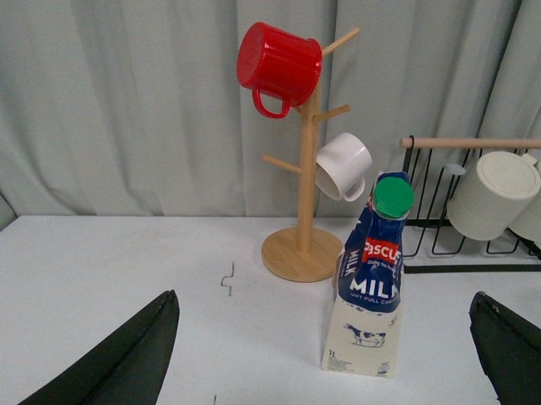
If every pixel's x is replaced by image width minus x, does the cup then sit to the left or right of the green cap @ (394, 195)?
right
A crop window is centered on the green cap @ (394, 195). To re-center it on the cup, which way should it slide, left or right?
left
